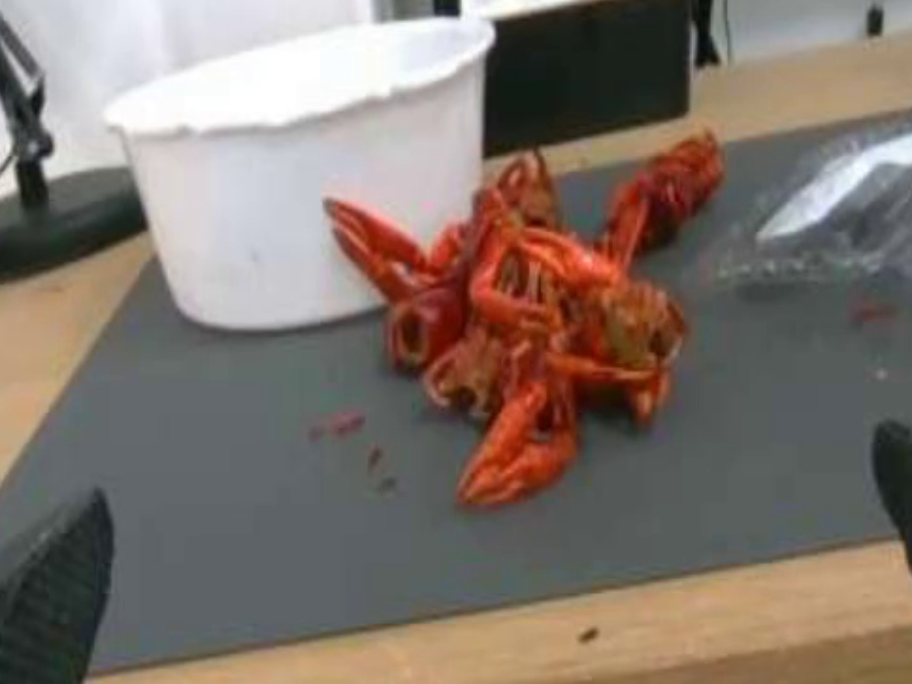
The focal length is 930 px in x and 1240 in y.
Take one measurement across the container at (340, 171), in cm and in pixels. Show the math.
True size: about 17.9 cm
Edges: (150, 223), (481, 133)
Apparent size = sqrt((481 - 150)^2 + (223 - 133)^2) = 343 px
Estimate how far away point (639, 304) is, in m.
0.349
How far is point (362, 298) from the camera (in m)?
0.482
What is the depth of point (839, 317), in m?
0.397
